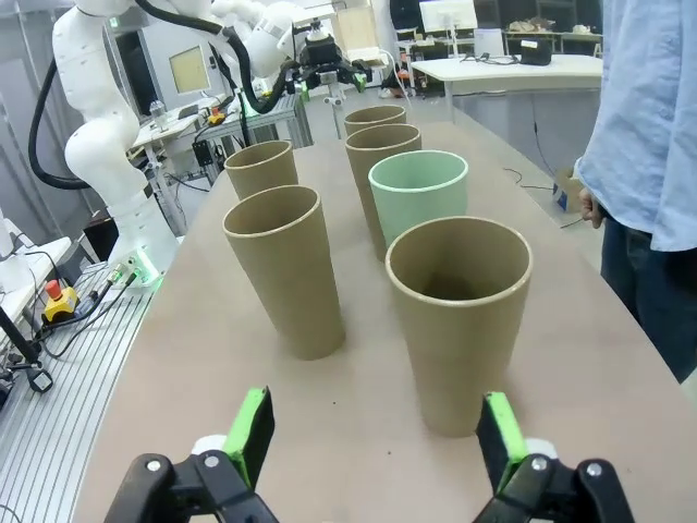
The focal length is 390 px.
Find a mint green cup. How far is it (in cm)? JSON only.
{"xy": [422, 174], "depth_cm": 37.2}
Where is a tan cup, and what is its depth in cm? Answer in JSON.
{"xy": [459, 271], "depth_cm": 27.8}
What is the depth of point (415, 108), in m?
4.511
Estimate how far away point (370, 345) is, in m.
0.397
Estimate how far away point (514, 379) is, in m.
0.326
